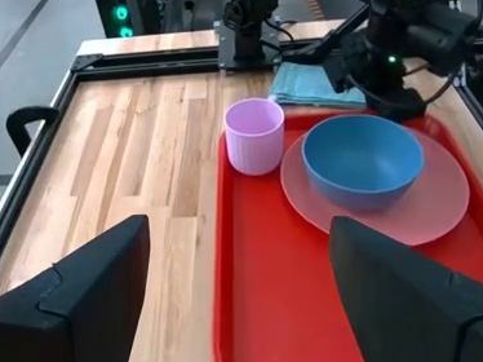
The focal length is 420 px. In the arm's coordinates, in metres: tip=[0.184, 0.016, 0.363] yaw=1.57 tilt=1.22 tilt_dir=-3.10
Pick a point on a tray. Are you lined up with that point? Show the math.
Tray: pixel (287, 351)
Where the gripper would land if lowered vertically: below the image
Error right in the image ≈ 0.029 m
Error up in the image ≈ 0.145 m
Image right, in the arm's axes = (cos(yaw), sin(yaw)) = (cos(1.57), sin(1.57)) = (0.001, 1.000)
Image up, in the arm's axes = (-sin(yaw), cos(yaw)) = (-1.000, 0.001)
Move = error right × image right + error up × image up = 0.029 × (0.001, 1.000) + 0.145 × (-1.000, 0.001) = (-0.145, 0.029) m
Goal = tip + move = (0.184, 0.016) + (-0.145, 0.029) = (0.039, 0.045) m
Distance to move = √((-0.145)² + 0.029²) = 0.148 m
Lined up (within 0.02 m)? 0.148 ≥ 0.02, so no
